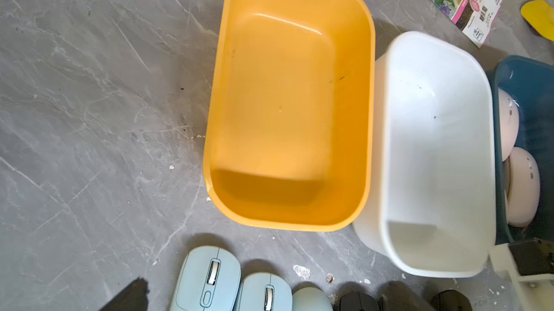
Q: To bring the white bin near 425,220 to the middle of the view, should the viewport pan right or left?
A: Right.
Q: Suppose I mirror this picture across its horizontal axis. Would the white bin near 425,220 then appear on the right or left?
A: Right.
